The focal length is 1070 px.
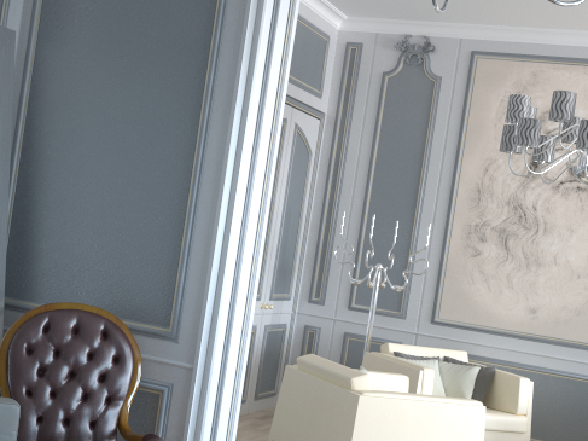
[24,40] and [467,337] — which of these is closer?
[24,40]

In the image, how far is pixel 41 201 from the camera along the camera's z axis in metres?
4.07

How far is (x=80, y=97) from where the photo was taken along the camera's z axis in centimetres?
404

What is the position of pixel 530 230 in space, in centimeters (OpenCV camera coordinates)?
(154, 6, 702)

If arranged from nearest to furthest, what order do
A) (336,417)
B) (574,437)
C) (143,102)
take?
(143,102) < (336,417) < (574,437)

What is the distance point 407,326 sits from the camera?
7260 mm

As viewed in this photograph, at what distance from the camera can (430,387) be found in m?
6.06

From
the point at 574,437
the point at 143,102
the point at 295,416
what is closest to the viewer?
the point at 143,102

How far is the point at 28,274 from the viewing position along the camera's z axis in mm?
4064

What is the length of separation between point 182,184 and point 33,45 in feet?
2.80

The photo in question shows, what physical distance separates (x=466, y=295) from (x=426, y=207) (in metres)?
0.65

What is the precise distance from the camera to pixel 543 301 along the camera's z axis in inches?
274

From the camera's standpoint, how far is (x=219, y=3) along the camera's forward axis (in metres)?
3.85

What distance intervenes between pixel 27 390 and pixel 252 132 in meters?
1.20

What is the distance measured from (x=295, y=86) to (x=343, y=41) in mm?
785

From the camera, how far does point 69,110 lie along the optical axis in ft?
13.3

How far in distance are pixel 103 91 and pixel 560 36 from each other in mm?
3945

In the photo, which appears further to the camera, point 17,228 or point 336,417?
point 336,417

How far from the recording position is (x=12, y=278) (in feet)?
13.4

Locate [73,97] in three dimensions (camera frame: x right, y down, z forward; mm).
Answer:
(-838, -467, 4048)

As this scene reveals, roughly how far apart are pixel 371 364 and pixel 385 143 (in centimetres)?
166

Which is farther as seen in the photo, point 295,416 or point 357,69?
point 357,69

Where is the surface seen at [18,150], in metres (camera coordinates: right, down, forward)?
(-1.06, -0.27, 4.11)
